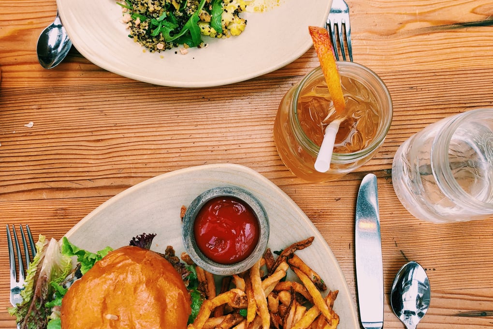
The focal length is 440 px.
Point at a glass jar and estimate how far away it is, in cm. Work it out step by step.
Location: (307, 148)
Edge pixels: (283, 162), (383, 82)
Apparent size = √((383 - 283)² + (162 - 82)²) = 128 px
Physical size ≈ 9.1 cm
Distance = focal length · physical size / apparent size = 440 · 9.1 / 128 = 31.3 cm
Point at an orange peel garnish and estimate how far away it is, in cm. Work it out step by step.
Location: (327, 66)
Edge pixels: (316, 26), (342, 114)
Apparent size = √((342 - 316)² + (114 - 26)²) = 92 px
Physical size ≈ 5.8 cm
Distance = focal length · physical size / apparent size = 440 · 5.8 / 92 = 27.7 cm
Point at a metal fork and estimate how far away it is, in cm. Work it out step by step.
Location: (20, 261)
Edge pixels: (16, 305), (21, 225)
Apparent size = √((21 - 16)² + (305 - 225)²) = 80 px
Physical size ≈ 7.0 cm
Distance = focal length · physical size / apparent size = 440 · 7.0 / 80 = 38.5 cm
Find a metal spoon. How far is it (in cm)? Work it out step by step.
Location: (53, 44)
Edge pixels: (47, 68), (57, 11)
Apparent size = √((57 - 47)² + (68 - 11)²) = 58 px
Physical size ≈ 5.2 cm
Distance = focal length · physical size / apparent size = 440 · 5.2 / 58 = 39.4 cm
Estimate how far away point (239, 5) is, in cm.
39.0
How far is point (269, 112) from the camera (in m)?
0.402
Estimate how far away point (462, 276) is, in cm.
39.6
